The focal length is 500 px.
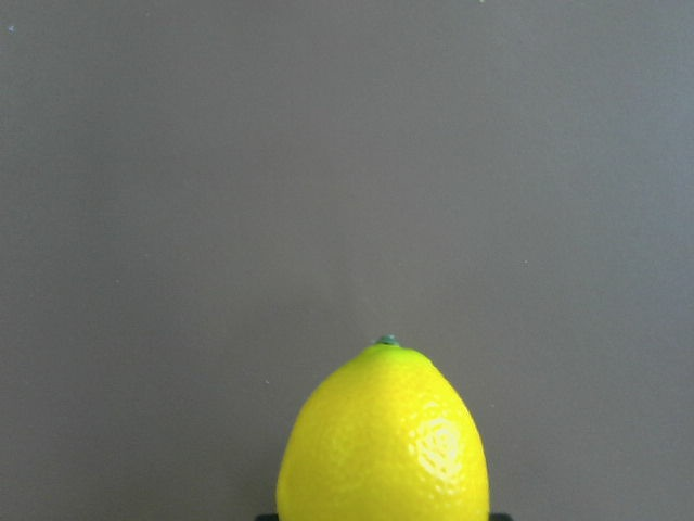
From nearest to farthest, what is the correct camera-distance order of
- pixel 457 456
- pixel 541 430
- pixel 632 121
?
pixel 457 456 → pixel 541 430 → pixel 632 121

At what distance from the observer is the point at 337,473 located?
0.389 ft

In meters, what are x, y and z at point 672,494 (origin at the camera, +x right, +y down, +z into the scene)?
(0.129, 0.092, 0.199)

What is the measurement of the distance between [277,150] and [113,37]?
0.100 metres

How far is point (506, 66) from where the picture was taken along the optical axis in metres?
0.240

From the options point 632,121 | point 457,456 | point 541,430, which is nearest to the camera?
point 457,456

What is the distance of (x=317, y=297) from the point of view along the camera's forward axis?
21.6 cm

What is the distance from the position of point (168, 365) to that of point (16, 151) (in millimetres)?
124

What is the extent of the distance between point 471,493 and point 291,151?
0.163 m

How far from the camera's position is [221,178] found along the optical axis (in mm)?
228

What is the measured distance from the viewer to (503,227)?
0.223 meters

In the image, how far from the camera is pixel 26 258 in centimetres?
22.1

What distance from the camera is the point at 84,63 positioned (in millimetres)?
241

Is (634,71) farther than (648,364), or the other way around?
(634,71)

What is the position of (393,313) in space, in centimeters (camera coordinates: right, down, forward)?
(1.9, 2.1, 21.5)

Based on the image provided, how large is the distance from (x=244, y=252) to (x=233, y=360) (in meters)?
0.047

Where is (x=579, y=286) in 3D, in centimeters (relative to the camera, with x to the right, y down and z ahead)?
(10.0, 1.0, 21.7)

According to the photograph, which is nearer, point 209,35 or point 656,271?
point 656,271

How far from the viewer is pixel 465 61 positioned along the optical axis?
0.240 meters

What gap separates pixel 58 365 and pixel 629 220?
254 millimetres

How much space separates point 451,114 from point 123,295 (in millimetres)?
168

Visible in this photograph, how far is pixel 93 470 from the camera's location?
20.2cm

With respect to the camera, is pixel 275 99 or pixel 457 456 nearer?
pixel 457 456
